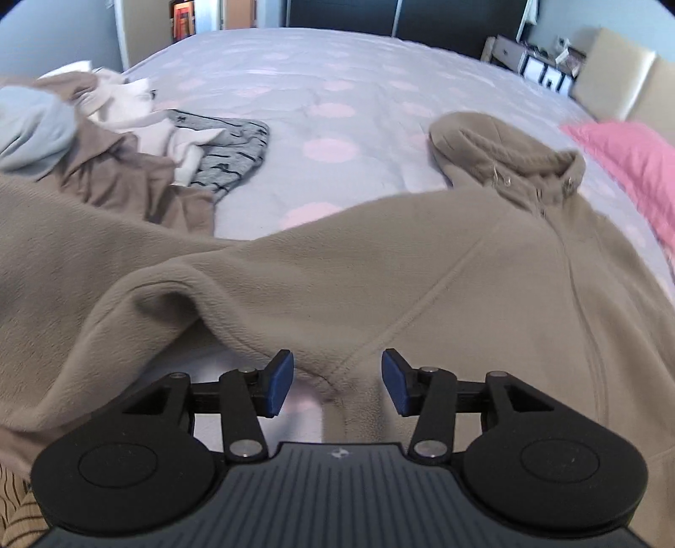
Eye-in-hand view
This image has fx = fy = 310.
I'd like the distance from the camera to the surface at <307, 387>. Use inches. 8.6 inches.
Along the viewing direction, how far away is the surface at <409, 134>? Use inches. 18.7 inches.
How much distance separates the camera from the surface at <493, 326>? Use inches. 9.4 inches.
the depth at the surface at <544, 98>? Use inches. 36.2 inches.
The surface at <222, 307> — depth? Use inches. 6.6 inches.
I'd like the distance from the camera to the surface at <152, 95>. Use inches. 13.2 inches.
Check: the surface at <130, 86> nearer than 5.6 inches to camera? No.
